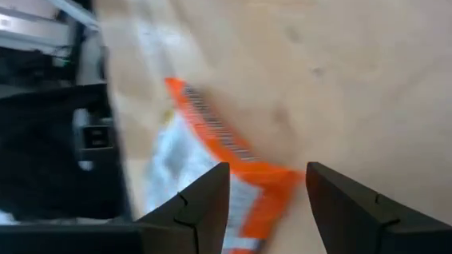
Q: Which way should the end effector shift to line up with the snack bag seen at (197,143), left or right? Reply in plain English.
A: left
